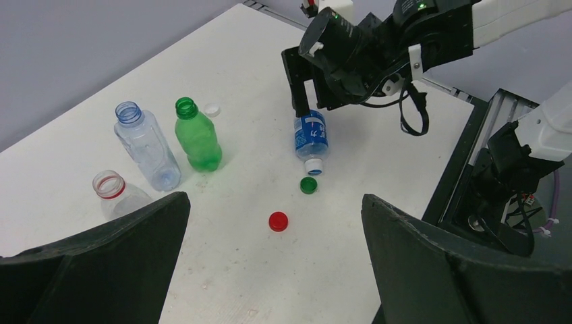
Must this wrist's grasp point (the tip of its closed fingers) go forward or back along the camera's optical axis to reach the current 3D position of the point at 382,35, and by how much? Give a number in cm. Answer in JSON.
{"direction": "forward", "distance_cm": 15.1}

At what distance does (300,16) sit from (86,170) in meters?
0.690

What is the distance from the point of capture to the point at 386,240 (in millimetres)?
113

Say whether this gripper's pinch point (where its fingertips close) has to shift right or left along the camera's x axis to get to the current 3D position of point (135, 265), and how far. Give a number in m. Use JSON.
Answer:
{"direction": "left", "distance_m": 0.045}

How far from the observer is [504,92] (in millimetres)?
685

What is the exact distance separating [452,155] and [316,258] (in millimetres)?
356

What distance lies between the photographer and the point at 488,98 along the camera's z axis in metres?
0.713

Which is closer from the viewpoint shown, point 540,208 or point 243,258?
point 243,258

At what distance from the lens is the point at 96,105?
2.026ft

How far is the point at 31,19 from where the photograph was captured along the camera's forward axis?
1.589 feet

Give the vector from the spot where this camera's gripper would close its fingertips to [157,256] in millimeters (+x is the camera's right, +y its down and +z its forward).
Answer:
(-45, 19, -35)

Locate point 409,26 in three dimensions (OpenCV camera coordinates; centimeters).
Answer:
(11.9, -13.3, 27.7)

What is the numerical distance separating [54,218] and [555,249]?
83.2cm

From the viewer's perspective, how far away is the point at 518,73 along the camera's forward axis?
645mm

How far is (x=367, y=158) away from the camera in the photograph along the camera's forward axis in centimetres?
57.2

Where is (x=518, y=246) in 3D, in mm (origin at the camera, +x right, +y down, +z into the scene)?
(385, 133, 475)

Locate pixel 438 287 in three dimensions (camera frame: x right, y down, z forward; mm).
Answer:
(40, 31, 74)

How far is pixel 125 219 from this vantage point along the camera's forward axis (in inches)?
4.08

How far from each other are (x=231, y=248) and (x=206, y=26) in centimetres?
62.0

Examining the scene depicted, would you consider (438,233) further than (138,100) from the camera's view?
No

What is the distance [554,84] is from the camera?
2.046 ft

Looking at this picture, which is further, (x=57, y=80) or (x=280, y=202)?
(x=57, y=80)

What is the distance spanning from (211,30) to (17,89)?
0.448 metres

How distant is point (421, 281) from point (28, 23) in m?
0.673

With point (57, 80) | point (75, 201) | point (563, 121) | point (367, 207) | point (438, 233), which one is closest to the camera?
point (438, 233)

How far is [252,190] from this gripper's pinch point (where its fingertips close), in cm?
37.7

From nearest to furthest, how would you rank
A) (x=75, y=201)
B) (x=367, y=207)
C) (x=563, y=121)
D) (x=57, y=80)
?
(x=367, y=207) → (x=563, y=121) → (x=75, y=201) → (x=57, y=80)
